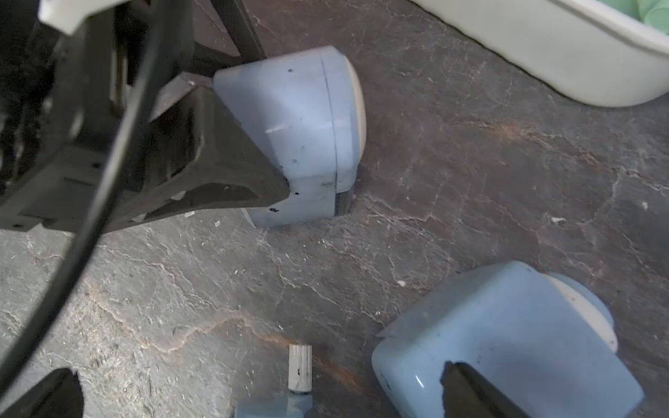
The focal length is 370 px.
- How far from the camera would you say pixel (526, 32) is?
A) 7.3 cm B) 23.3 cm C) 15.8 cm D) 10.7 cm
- B
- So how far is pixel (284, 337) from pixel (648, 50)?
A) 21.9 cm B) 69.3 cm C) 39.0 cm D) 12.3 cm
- A
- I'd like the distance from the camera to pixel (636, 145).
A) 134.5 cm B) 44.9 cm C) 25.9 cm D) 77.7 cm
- C
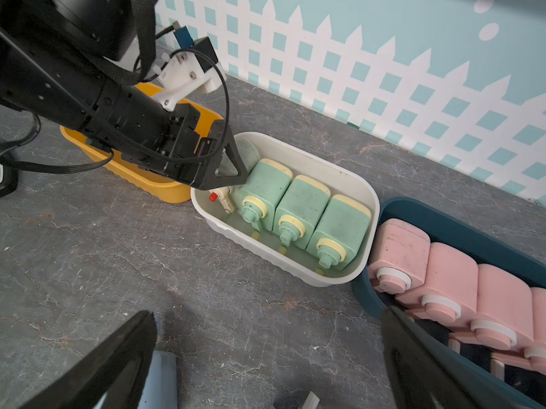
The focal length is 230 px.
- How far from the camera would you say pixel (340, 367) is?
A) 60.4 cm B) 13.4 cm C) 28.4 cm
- C
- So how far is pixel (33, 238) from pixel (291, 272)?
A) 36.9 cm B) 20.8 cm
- A
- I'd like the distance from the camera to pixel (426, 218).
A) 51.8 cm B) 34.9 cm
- B
